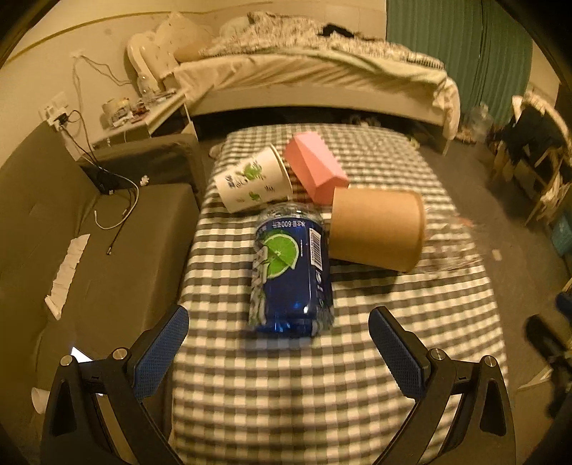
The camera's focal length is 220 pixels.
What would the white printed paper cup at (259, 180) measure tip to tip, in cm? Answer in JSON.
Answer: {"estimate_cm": 8.0}
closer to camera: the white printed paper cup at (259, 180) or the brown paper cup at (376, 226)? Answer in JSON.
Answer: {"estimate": "brown paper cup"}
